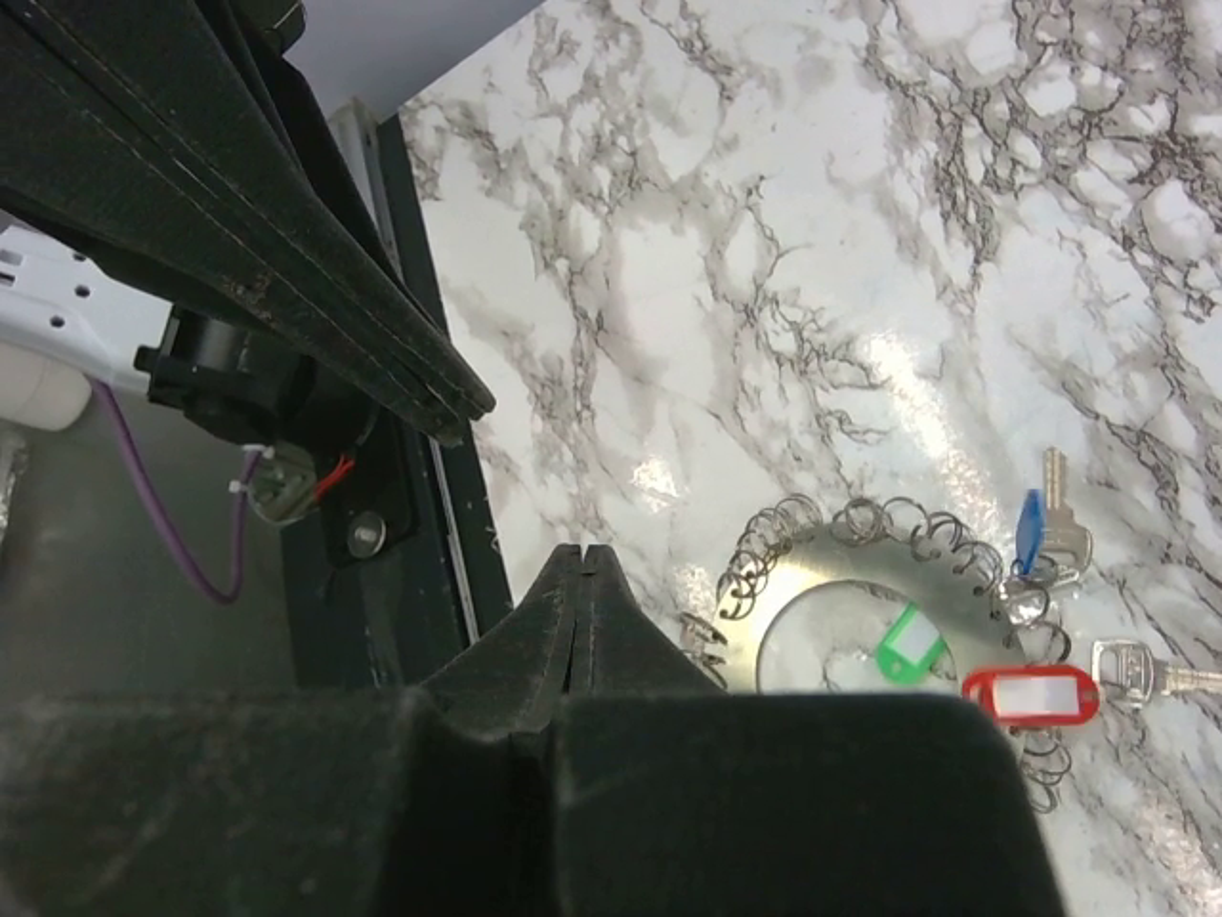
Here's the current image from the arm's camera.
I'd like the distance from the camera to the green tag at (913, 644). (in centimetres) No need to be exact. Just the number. 32
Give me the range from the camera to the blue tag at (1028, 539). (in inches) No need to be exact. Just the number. 12
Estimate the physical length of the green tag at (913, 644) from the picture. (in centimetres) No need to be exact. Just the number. 3
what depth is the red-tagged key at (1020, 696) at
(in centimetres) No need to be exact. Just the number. 29
